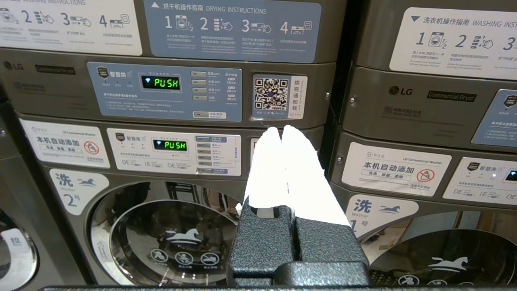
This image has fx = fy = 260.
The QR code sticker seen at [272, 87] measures 62 millimeters across.
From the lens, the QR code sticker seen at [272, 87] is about 485 millimeters away.
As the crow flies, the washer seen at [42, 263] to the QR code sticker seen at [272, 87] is 910 millimeters.
